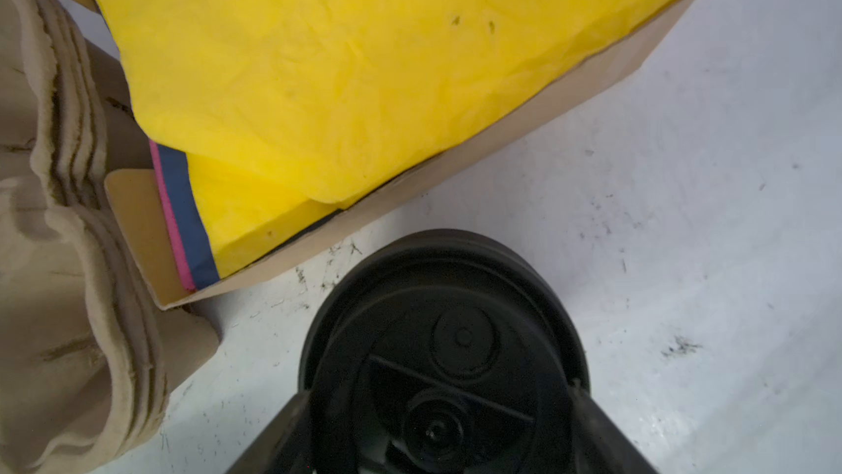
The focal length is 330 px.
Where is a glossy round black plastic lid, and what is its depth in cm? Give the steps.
Position in the image: (443, 359)
Edges: (300, 376), (586, 376)
Size in the image = 586 - 300 = 286 px
True size ≈ 8.3 cm
Distance from the camera = focal length × true size / size in the image = 330 × 8.3 / 286 = 9.6 cm
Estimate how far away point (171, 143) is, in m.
0.145
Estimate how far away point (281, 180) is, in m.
0.126
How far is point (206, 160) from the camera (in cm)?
14.5
